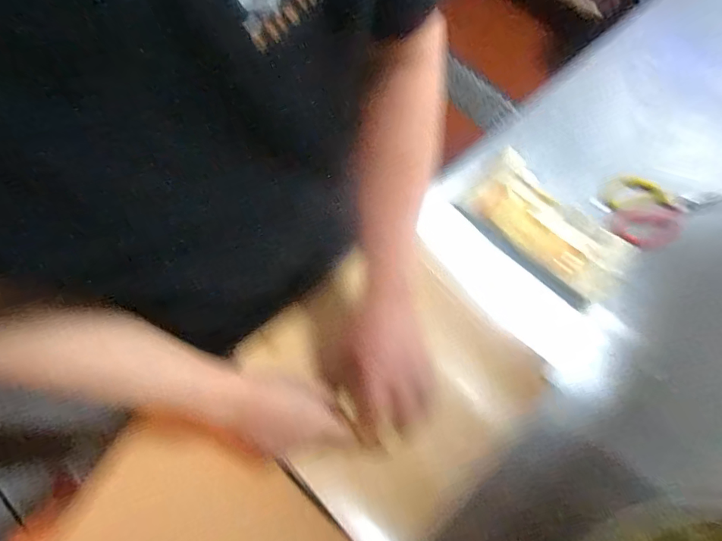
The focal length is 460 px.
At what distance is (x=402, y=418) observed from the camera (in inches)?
20.33

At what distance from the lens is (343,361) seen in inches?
22.59

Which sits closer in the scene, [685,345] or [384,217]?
[384,217]

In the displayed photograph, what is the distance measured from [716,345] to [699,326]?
46 millimetres

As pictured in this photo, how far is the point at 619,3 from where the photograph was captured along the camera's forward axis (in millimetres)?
1484

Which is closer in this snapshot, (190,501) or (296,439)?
(296,439)

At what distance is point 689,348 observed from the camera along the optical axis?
906mm

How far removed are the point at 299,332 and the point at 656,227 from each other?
0.55 m

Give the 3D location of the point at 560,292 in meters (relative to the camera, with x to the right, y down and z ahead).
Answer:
(0.282, 0.032, 0.652)

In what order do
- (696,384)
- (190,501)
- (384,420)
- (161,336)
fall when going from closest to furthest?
(161,336)
(384,420)
(190,501)
(696,384)

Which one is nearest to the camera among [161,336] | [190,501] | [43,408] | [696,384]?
[161,336]

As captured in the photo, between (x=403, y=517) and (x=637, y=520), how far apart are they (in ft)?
0.86

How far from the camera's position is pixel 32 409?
1.02 m

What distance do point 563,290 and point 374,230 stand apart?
0.32 meters

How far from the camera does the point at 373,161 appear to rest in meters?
0.48

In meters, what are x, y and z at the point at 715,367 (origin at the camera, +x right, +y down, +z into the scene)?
(0.658, 0.179, 0.857)

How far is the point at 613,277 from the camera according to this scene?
0.62 m

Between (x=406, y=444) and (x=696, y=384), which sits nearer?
(x=406, y=444)

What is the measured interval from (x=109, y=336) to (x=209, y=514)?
300 millimetres

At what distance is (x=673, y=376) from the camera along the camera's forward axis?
36.00 inches

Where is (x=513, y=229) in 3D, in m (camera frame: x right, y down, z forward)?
(0.218, -0.058, 0.663)

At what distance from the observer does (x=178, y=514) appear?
57.9 cm

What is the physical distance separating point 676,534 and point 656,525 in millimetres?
20
